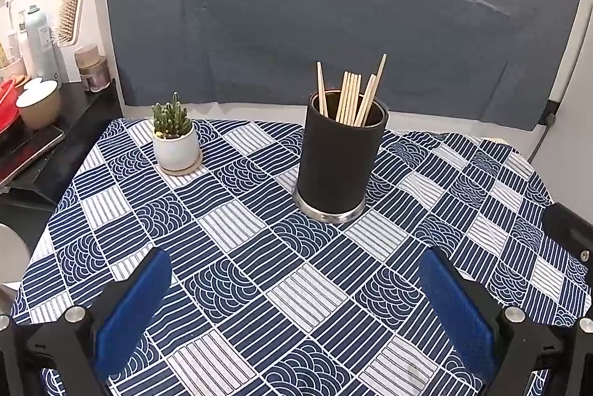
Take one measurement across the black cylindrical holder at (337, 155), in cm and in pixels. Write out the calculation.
Physical size: about 9.9 cm
Edge pixels: (301, 153), (373, 165)
Size in pixels = sqrt((373 - 301)^2 + (165 - 153)^2) = 73 px
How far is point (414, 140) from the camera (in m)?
0.625
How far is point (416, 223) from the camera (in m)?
0.451
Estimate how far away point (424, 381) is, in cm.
26.2
